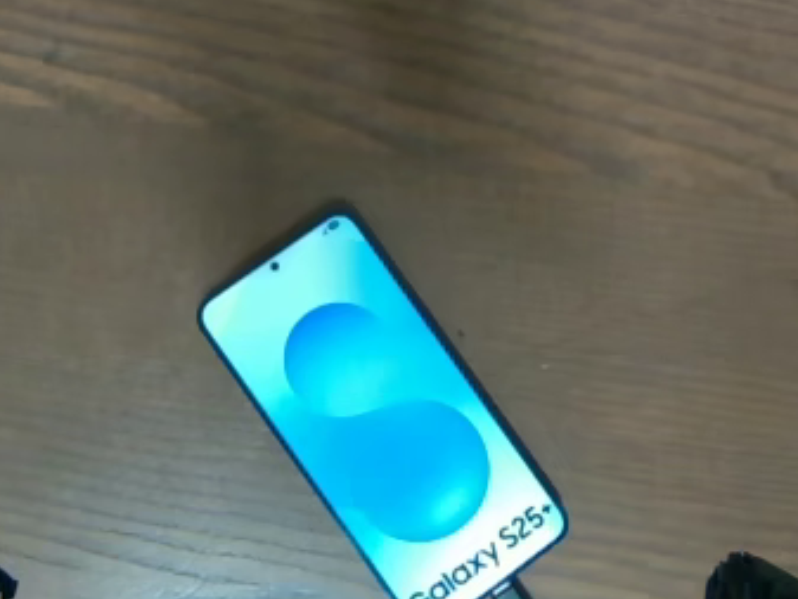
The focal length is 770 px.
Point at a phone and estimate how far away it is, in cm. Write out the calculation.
Position in the image: (375, 406)
Edge pixels: (265, 252), (500, 582)
Size in the image = √((500 - 265)² + (582 - 252)²) = 405 px
Real size ≈ 15.7 cm
Depth = focal length · real size / size in the image = 770 · 15.7 / 405 = 29.8 cm
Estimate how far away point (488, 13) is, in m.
0.33
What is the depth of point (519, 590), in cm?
30.5
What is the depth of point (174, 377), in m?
0.30
